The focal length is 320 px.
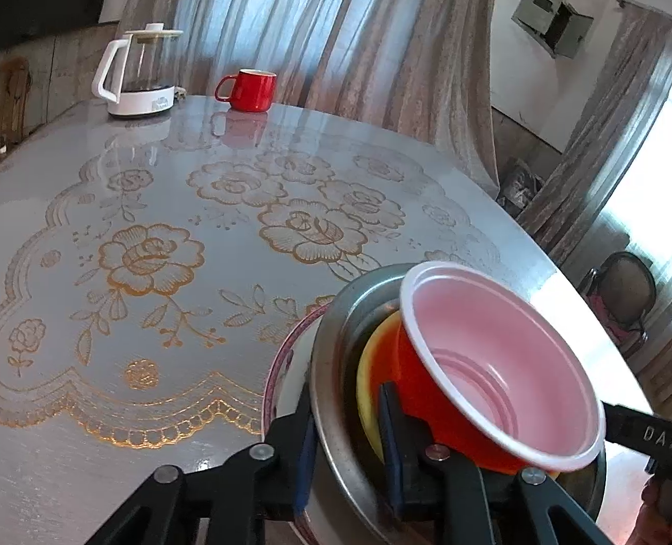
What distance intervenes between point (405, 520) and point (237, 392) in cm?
12.9

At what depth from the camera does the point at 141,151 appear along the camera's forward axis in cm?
34.7

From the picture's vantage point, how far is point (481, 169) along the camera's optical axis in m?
1.880

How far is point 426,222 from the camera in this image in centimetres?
41.6

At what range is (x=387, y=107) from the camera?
1647mm

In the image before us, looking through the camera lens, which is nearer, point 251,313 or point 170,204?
point 251,313

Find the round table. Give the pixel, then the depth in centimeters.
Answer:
(93, 437), 11.1 centimeters

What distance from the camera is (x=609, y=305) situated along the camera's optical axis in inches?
58.88

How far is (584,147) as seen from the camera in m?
1.690

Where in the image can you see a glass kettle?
(141,71)

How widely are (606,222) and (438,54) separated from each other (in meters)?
1.645

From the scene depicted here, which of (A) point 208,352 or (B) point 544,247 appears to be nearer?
(A) point 208,352

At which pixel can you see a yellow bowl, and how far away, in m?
(366, 375), 0.107 m

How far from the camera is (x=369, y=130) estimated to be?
2.381 feet

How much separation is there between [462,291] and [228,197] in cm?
25.5

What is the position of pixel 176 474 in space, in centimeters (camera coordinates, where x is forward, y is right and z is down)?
(5.9, -4.0, 4.8)

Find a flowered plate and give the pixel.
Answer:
[284, 375]

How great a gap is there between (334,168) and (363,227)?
6.14 inches

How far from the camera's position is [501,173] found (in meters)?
2.437

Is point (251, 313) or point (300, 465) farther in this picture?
point (251, 313)

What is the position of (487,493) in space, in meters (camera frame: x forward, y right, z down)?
(0.056, 0.036, 0.052)

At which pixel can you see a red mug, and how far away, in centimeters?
(248, 89), 55.0 centimeters

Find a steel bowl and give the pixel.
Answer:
(336, 360)
